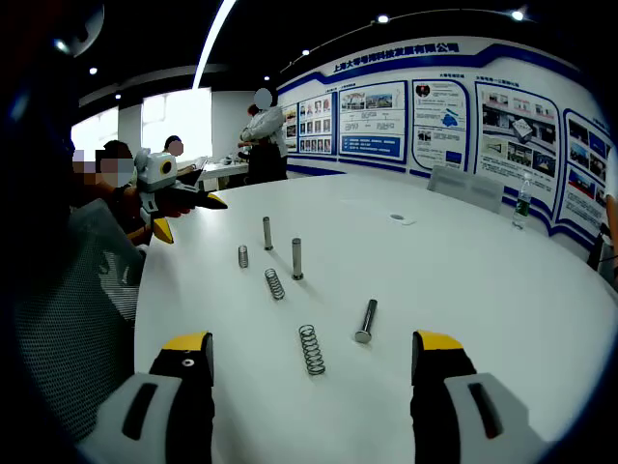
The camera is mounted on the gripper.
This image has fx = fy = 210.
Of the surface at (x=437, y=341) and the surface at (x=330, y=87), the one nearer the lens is the surface at (x=437, y=341).
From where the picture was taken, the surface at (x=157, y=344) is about 15 centimetres away.
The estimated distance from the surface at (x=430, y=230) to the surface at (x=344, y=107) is 282 centimetres.
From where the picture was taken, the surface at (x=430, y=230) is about 44 centimetres away.
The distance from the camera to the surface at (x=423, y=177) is 196 centimetres.
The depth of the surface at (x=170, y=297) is 23 centimetres.
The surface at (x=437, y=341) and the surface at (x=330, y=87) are 350 centimetres apart.
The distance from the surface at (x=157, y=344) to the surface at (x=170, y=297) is 9 centimetres.
